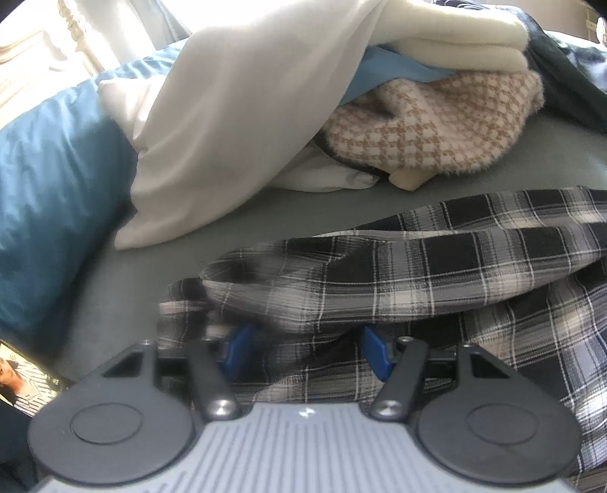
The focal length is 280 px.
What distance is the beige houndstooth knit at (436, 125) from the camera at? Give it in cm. 18.7 centimeters
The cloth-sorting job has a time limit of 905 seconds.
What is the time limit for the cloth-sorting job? 905 seconds
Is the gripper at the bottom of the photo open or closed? The gripper is open.
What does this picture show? A gripper with blue-tipped fingers is over a black, grey and white plaid garment on a grey surface, with white, blue and beige houndstooth fabrics heaped behind it.
